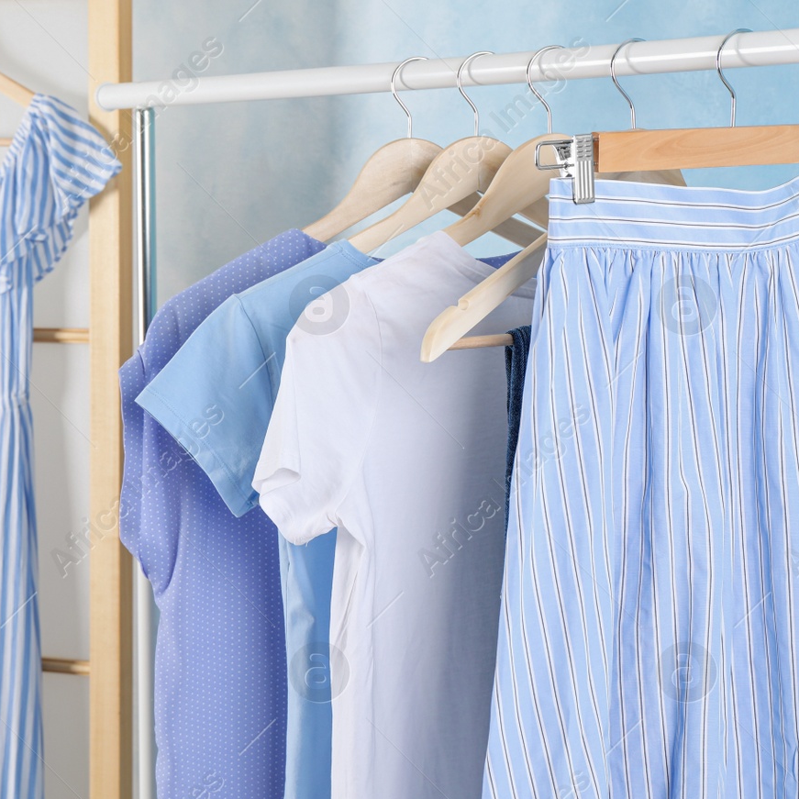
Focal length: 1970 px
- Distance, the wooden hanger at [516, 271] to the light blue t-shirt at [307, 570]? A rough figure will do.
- 29 cm.
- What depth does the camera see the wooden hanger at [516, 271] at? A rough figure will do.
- 146 cm.
